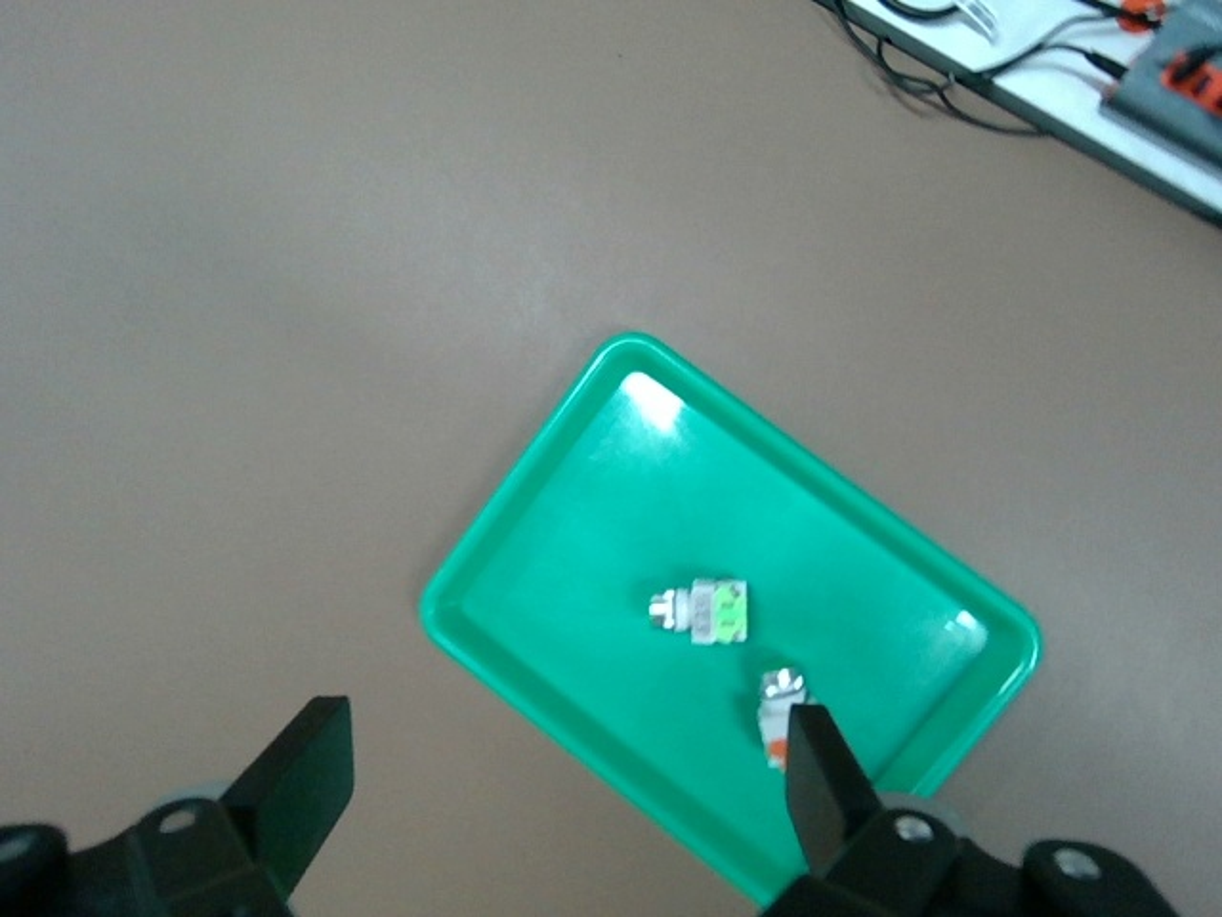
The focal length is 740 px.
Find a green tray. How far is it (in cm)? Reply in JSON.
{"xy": [655, 486], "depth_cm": 50.2}
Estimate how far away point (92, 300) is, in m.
0.553
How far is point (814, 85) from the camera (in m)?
0.484
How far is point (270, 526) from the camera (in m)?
0.538
